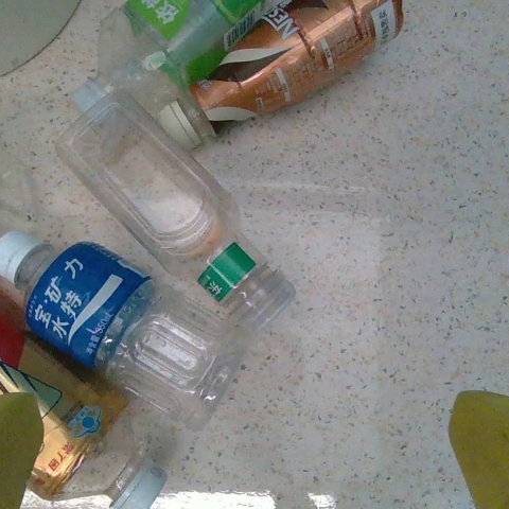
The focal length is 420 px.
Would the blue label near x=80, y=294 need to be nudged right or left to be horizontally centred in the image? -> Right
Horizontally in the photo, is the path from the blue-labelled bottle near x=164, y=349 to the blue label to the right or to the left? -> Left
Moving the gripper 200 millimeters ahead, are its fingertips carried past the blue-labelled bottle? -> Yep
